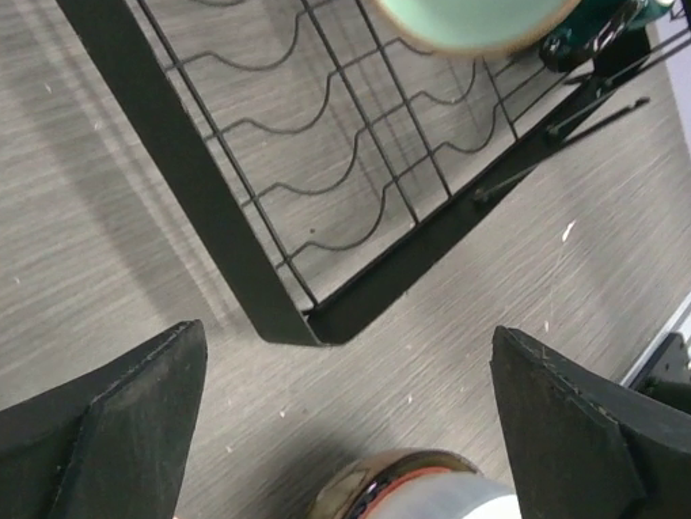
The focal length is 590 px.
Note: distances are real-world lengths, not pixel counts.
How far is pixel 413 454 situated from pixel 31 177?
0.712ft

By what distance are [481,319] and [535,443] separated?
31.8 cm

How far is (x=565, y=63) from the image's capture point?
0.421m

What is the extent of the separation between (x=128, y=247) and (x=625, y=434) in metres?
0.244

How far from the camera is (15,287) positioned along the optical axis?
0.247m

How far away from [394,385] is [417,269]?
0.320 ft

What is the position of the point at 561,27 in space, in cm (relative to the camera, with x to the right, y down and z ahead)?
(15.7, -16.9, 42.3)

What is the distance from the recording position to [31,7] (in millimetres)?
259

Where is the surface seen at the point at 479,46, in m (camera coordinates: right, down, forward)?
(0.058, -0.091, 0.249)

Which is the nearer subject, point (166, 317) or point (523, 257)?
point (166, 317)

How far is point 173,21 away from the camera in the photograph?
0.287 metres

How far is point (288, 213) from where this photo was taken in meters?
0.321

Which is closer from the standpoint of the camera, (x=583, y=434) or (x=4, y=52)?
(x=583, y=434)

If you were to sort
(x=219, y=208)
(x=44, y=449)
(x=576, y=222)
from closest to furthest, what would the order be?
(x=44, y=449)
(x=219, y=208)
(x=576, y=222)

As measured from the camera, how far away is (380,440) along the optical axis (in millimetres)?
359

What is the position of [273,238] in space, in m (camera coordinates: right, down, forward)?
(-0.036, -0.011, 0.296)

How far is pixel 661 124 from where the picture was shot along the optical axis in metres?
0.631

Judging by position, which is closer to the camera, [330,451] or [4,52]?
[4,52]

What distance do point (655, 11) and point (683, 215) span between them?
32.4 centimetres

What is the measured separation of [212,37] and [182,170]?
90mm

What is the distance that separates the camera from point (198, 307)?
0.294 meters

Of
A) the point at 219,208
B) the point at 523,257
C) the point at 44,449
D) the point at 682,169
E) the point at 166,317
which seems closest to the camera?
the point at 44,449

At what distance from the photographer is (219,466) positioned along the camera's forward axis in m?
0.294
